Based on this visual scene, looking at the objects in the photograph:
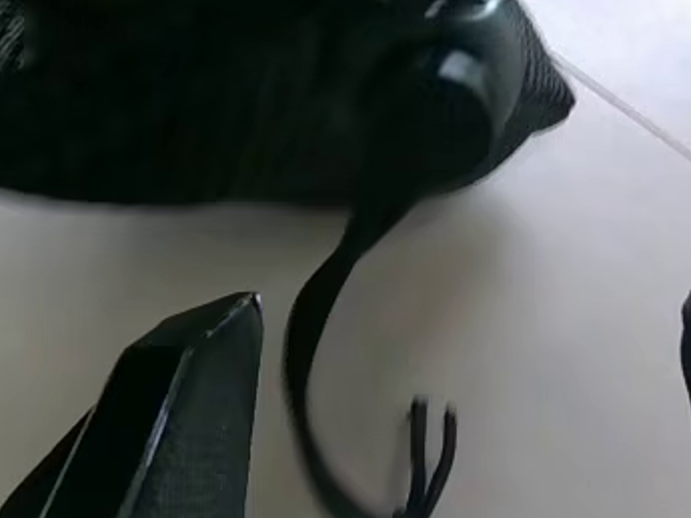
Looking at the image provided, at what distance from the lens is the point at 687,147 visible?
202 mm

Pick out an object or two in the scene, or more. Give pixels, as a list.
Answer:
- cord (301, 357)

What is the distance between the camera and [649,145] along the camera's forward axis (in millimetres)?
200

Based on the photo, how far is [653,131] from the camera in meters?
0.20

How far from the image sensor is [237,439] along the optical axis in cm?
9.4

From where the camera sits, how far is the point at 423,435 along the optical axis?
0.13 metres
